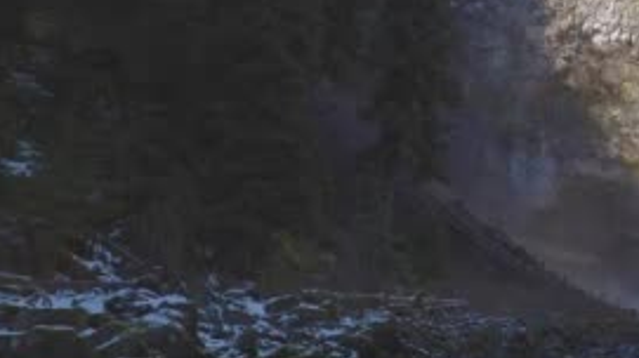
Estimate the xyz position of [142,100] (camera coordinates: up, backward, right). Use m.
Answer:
(1.80, -21.52, -4.05)

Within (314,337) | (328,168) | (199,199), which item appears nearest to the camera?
(314,337)

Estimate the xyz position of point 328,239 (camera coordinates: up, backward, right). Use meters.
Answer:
(-1.61, -23.14, 0.28)

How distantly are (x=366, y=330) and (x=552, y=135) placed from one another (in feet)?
95.5

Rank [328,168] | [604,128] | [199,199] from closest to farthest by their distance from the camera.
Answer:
[199,199]
[328,168]
[604,128]

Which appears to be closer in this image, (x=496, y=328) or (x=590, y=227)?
(x=496, y=328)

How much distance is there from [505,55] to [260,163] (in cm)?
2694

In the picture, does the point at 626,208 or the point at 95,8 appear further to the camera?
the point at 626,208

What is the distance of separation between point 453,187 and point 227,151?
2528 centimetres

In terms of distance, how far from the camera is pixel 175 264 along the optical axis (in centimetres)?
1809

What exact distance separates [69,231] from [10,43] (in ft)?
20.6

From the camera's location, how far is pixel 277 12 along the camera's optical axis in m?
20.5

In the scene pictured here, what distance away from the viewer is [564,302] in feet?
96.9

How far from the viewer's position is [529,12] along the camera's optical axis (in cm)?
4369

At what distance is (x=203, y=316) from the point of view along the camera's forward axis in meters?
15.6

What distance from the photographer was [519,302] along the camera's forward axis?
27948 millimetres

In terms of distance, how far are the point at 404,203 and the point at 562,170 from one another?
18.8 m

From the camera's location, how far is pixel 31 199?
55.4 feet

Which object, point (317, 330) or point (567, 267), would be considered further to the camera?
point (567, 267)

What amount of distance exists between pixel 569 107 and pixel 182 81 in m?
28.0

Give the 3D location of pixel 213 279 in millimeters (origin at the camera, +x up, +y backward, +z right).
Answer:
(-2190, -19150, -2243)

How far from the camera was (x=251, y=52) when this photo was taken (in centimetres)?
2000

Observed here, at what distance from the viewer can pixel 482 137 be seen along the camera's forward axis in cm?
4481
